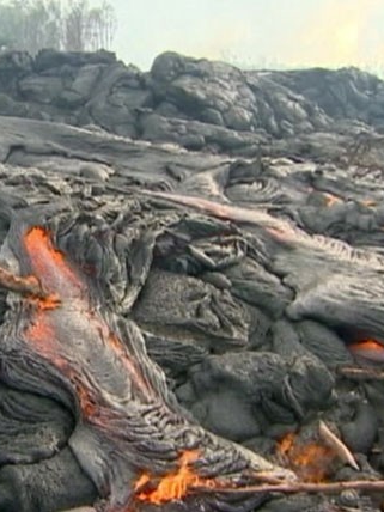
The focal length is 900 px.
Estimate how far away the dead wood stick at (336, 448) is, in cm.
556.2
